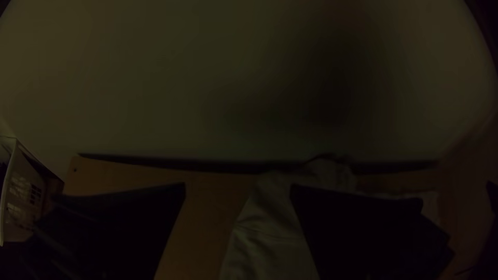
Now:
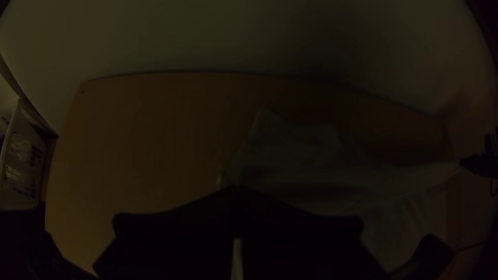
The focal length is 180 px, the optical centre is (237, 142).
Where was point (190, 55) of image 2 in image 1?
[173, 150]
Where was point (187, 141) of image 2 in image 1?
[174, 246]
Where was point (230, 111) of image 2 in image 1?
[214, 218]
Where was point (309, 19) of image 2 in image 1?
[305, 117]
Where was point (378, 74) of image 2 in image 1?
[378, 149]
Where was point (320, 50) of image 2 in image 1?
[315, 142]
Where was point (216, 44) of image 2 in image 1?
[198, 144]
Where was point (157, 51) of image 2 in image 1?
[139, 144]
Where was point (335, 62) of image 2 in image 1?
[332, 149]
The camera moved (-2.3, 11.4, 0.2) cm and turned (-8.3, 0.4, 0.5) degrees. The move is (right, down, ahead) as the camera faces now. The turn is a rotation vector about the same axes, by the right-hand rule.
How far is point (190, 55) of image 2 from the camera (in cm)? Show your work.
In image 1: (173, 150)
Lens distortion: too large to triangulate
Depth ~ 25.6 cm
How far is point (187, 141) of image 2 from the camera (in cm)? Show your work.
In image 1: (174, 246)
Lens distortion: too large to triangulate
Depth ~ 22.2 cm
